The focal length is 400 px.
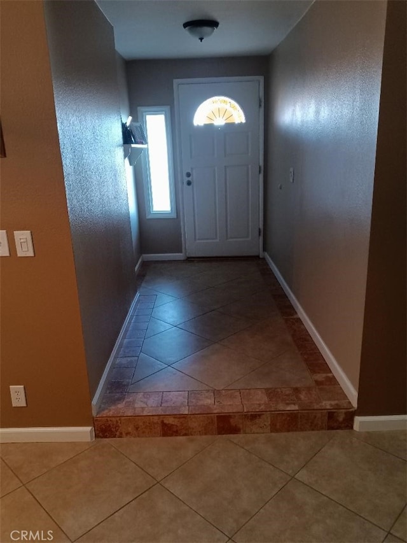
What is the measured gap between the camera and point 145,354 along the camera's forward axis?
280 cm

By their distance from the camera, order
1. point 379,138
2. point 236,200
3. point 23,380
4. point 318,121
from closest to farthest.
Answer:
1. point 379,138
2. point 23,380
3. point 318,121
4. point 236,200

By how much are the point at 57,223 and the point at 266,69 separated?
3.65 m

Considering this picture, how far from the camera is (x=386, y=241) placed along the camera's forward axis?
1.88 meters

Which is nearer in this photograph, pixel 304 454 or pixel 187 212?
pixel 304 454

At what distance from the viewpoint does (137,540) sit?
1.59 metres

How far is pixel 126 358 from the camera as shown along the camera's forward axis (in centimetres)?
276

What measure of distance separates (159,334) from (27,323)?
1.24 metres

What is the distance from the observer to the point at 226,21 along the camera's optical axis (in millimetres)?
3143

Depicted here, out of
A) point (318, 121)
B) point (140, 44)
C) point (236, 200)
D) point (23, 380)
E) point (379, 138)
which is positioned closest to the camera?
point (379, 138)

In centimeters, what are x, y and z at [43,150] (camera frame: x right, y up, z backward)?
(-71, 54, -179)

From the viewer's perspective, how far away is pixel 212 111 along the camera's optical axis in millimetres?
4691

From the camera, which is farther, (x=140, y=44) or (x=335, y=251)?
(x=140, y=44)

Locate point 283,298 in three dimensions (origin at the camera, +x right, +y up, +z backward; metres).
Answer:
(0.74, -0.25, -3.68)

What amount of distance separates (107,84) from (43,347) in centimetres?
193

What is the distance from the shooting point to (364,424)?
2.15 m

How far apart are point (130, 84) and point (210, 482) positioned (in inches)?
166

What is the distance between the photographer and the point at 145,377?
2.52 metres

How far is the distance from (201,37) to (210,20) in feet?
0.62

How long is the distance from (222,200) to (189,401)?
124 inches

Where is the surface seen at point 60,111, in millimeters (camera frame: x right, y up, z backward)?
(-650, 726, -1818)

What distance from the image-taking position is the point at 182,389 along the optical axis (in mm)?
2359
